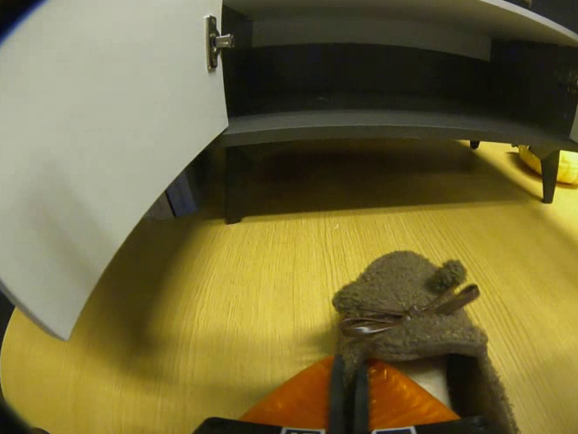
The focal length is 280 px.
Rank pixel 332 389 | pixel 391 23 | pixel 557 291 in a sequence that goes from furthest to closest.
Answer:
pixel 391 23 → pixel 557 291 → pixel 332 389

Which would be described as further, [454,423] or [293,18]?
[293,18]

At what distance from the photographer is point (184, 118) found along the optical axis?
17.4 centimetres

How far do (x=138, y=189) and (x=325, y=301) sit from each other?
0.177 metres

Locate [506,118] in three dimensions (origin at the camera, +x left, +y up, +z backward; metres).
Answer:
(-0.306, 0.172, -0.292)

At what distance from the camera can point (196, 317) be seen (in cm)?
22.8

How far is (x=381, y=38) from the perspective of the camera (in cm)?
39.2

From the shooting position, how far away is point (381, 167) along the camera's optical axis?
1.417 ft

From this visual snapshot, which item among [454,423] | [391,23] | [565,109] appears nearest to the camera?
[454,423]

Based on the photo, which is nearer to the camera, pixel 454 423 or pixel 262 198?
pixel 454 423

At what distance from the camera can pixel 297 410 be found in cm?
8.1

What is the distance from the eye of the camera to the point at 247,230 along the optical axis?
0.329 meters

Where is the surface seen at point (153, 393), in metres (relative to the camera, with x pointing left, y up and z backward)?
(0.121, -0.154, -0.163)

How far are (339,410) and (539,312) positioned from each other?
230 mm

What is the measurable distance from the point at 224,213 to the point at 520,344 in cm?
37.3

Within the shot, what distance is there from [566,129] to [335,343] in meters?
0.444

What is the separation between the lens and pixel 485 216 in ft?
0.966

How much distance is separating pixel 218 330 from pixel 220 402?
71 millimetres

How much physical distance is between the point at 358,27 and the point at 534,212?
0.466 meters

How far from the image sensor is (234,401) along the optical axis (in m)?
0.157

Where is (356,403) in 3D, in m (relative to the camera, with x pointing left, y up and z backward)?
(-0.021, -0.082, -0.082)

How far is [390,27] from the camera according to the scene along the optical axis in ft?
1.225

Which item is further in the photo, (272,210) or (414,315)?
(272,210)
